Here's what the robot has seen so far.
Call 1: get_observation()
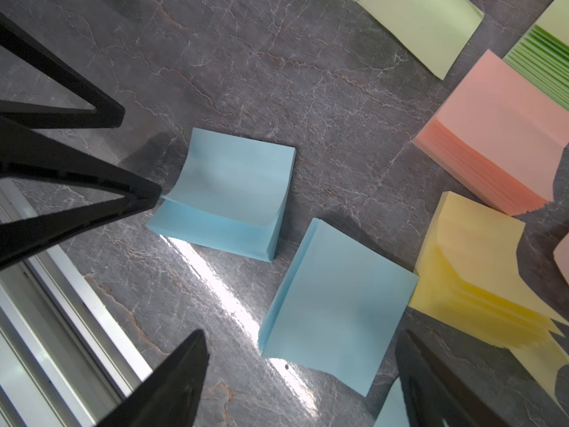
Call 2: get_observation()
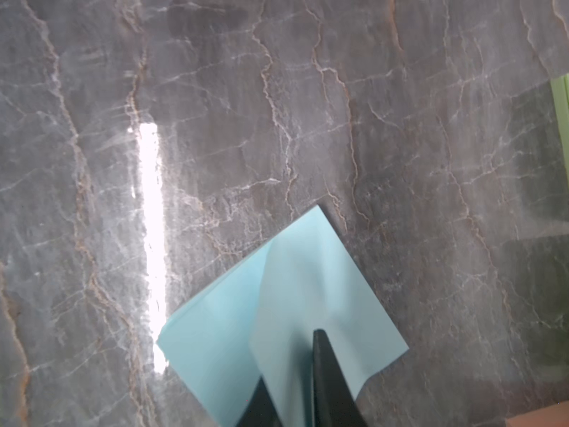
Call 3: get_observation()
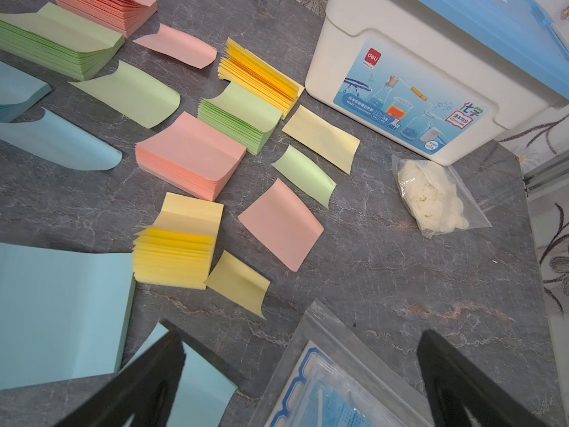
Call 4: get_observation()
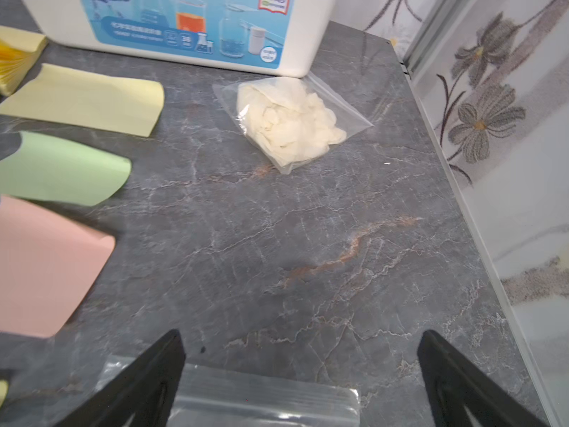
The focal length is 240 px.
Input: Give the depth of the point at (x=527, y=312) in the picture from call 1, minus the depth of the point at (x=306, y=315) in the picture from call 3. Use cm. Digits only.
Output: -12.1
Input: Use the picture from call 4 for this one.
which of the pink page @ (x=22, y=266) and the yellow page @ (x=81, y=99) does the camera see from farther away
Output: yellow page
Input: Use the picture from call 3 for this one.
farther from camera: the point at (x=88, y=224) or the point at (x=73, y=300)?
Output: point at (x=88, y=224)
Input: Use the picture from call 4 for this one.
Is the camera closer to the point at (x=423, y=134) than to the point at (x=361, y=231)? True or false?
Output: False
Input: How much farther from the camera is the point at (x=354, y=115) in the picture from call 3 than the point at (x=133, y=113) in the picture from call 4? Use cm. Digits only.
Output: 12.4
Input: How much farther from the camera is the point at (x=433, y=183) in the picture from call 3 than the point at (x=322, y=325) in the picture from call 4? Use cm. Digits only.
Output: 14.0
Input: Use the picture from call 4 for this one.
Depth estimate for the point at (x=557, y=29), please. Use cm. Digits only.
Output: 26.2
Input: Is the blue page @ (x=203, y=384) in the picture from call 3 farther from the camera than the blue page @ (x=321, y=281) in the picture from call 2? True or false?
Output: True
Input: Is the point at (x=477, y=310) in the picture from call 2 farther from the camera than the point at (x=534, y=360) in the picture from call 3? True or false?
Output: False
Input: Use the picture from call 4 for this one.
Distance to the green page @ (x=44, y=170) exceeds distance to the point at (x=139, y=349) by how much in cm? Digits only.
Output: 3.4
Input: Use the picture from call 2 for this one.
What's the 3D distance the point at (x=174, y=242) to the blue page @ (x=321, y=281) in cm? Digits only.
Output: 7.0
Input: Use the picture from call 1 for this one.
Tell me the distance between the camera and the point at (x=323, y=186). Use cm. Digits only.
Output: 17.7
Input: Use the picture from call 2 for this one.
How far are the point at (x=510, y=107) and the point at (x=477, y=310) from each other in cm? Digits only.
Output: 10.7
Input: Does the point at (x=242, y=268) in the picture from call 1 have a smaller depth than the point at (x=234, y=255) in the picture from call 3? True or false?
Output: True
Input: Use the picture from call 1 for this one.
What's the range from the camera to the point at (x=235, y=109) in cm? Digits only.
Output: 19.1
